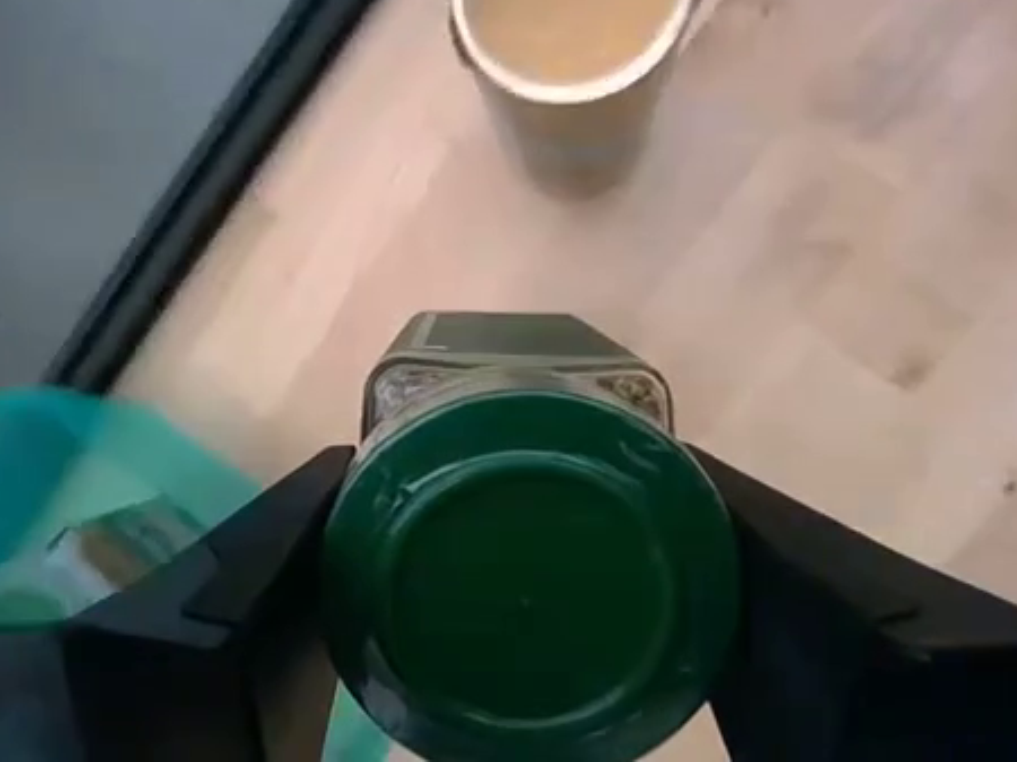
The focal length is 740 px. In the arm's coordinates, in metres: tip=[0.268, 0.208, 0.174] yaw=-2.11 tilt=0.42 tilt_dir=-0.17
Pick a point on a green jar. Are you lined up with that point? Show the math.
Green jar: pixel (532, 564)
Where the gripper would land: (498, 489)
Error right in the picture ≈ 0.007 m
Error up in the picture ≈ -0.003 m
Picture right, in the arm's axes = (cos(yaw), sin(yaw)) = (cos(-2.11), sin(-2.11)) = (-0.513, -0.858)
Picture up, in the arm's axes = (-sin(yaw), cos(yaw)) = (0.858, -0.513)
Move = error right × picture right + error up × picture up = 0.007 × (-0.513, -0.858) + (-0.003) × (0.858, -0.513) = (-0.006, -0.004) m
Goal = tip + move = (0.268, 0.208) + (-0.006, -0.004) = (0.262, 0.204) m
Length of the move = √((-0.006)² + (-0.004)²) = 0.007 m
Lined up (within 0.02 m)? 0.007 < 0.02, so yes
